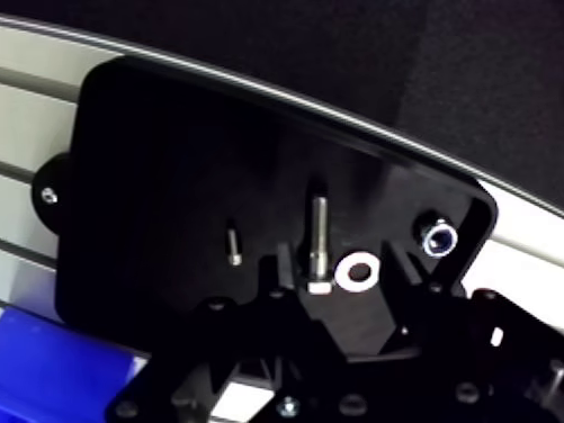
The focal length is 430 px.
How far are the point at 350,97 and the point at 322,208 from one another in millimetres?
981

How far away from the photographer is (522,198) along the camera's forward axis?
0.212 m

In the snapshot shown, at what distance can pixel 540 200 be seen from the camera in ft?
0.720

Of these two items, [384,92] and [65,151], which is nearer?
[65,151]

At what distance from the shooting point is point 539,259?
229 mm

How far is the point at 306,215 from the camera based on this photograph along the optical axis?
0.662ft

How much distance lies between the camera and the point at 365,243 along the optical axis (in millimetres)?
213

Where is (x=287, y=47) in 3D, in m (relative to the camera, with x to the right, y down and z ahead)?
(0.017, -0.418, 1.050)

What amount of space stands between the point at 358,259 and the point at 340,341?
60 millimetres

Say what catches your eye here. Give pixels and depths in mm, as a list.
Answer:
- washer (358, 271): 220 mm
- nut (439, 239): 205 mm
- black tray (160, 169): 192 mm
- much smaller screw (234, 242): 205 mm

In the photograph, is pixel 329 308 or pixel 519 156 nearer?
pixel 329 308

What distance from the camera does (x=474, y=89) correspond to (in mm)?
1099

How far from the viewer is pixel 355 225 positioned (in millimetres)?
208

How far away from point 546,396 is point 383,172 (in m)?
0.125

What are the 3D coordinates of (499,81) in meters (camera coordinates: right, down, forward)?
(0.624, -0.371, 1.085)

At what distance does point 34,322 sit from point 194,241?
0.126 metres

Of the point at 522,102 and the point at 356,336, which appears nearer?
the point at 356,336

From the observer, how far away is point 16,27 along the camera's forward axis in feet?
0.531
